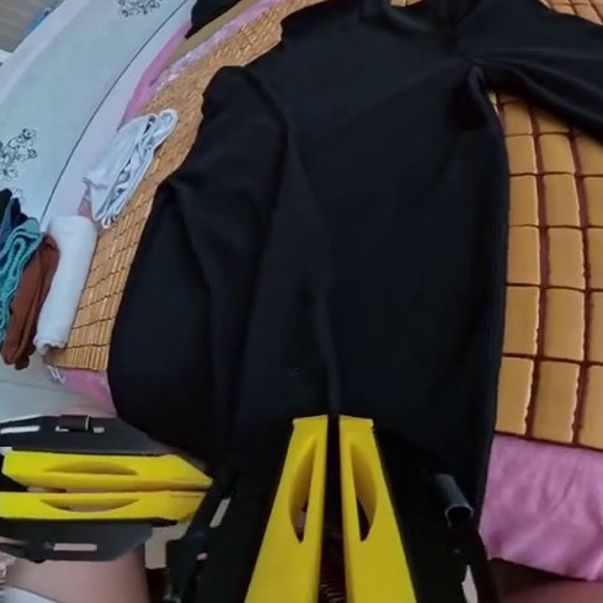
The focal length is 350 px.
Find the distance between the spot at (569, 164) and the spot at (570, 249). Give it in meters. roughly 0.071 meters
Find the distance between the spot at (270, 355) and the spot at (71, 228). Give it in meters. roughly 0.691 meters
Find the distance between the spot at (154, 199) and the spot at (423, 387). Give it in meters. roughly 0.474 meters
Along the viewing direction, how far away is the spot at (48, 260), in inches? Its depth is about 25.6 inches.
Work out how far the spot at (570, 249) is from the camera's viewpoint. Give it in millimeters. It's roughly 173 millimeters from the lens.
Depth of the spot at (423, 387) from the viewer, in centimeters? About 18.6 centimeters.
